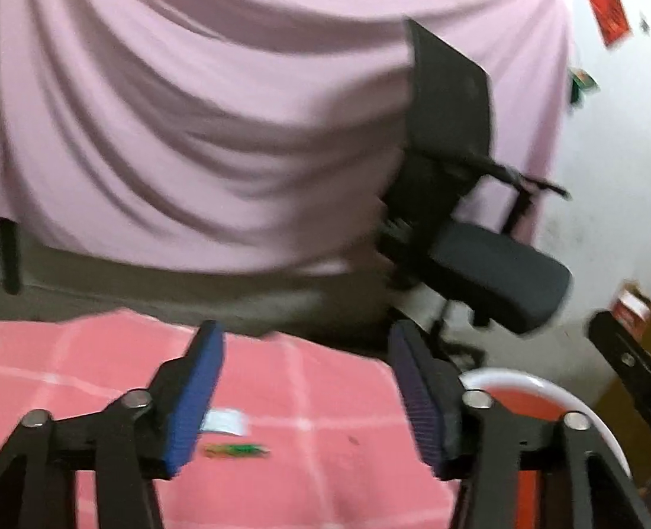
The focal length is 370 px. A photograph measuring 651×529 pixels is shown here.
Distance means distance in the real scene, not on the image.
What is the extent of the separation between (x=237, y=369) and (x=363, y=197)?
791 mm

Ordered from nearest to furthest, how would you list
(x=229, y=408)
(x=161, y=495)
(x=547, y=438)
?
(x=547, y=438)
(x=161, y=495)
(x=229, y=408)

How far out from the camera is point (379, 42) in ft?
2.81

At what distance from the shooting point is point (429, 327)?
3.159ft

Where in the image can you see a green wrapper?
(237, 451)

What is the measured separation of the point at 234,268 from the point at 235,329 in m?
0.24

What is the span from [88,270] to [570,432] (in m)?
1.22

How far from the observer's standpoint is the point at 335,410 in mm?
303

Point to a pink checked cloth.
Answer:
(319, 518)

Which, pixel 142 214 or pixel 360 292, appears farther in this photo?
pixel 360 292

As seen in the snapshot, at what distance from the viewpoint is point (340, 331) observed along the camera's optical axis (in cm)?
123.6

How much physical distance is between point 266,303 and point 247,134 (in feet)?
1.85

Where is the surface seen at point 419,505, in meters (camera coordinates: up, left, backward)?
(-0.183, -0.073, -0.225)

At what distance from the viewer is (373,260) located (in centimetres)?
112.5

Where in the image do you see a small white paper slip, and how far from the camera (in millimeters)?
[226,423], 257 millimeters

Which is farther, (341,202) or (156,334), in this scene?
(341,202)

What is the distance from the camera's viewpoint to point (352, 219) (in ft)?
3.42

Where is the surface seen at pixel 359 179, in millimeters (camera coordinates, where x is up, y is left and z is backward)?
(239, -98, -1006)

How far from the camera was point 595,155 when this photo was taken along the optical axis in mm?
1240

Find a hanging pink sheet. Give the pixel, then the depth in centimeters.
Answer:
(213, 103), 79.5 centimeters

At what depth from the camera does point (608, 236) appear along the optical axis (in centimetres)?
149.5
